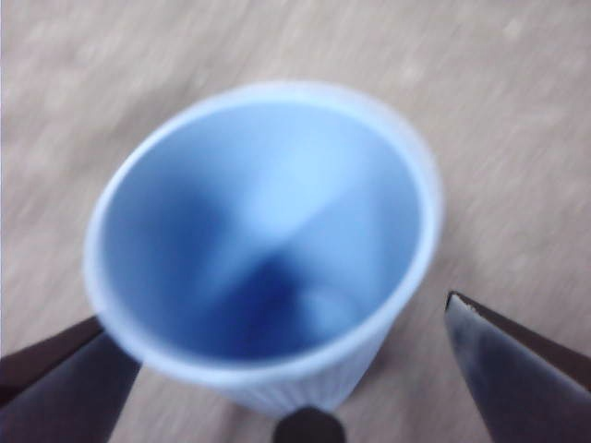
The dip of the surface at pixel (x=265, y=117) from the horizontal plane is 77°.
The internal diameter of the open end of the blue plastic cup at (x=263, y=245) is 73 mm.
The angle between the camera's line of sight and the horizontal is 55°.
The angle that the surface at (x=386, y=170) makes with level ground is 80°.
